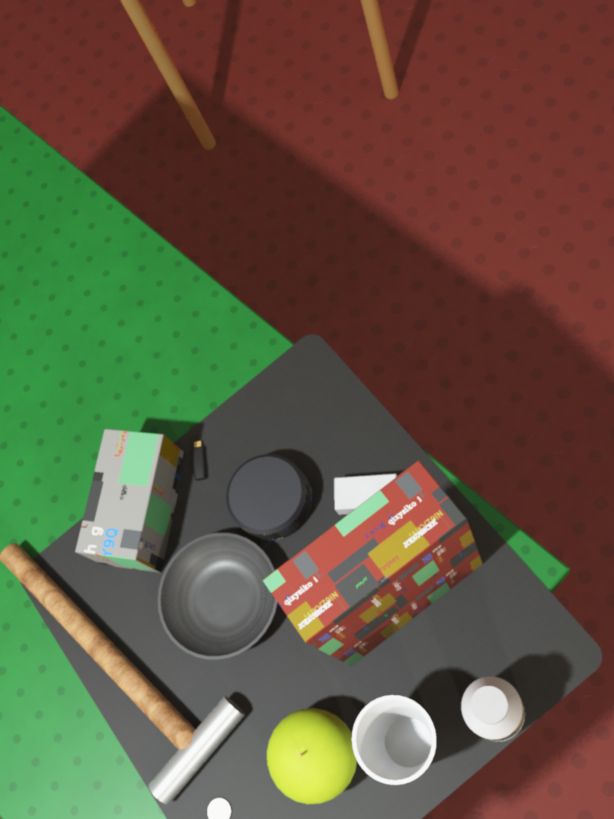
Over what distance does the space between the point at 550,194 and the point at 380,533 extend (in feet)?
3.836

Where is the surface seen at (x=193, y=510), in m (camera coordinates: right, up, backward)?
(-0.121, -0.108, -1.059)

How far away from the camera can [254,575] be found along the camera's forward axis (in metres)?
1.013

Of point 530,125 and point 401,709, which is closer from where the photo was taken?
point 401,709

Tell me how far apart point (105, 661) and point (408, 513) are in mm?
385

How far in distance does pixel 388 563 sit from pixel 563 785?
0.856 m

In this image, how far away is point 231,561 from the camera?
3.359ft

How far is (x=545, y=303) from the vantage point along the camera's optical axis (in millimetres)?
1726

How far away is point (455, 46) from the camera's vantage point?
1.953 meters

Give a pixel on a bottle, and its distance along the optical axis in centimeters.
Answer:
(492, 709), 81.7 centimeters

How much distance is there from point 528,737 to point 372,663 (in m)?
0.649

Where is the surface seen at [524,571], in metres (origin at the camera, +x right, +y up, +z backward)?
(0.211, -0.157, -0.958)

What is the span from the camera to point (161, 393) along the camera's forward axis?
3.668 feet

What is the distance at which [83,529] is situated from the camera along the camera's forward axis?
1.004 metres

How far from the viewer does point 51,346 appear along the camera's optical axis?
1173mm

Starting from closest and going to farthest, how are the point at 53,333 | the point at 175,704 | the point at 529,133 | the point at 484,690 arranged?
the point at 484,690
the point at 175,704
the point at 53,333
the point at 529,133

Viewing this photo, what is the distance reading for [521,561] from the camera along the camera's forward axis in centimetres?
96.2

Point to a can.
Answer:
[269, 497]

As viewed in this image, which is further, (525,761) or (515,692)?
(525,761)
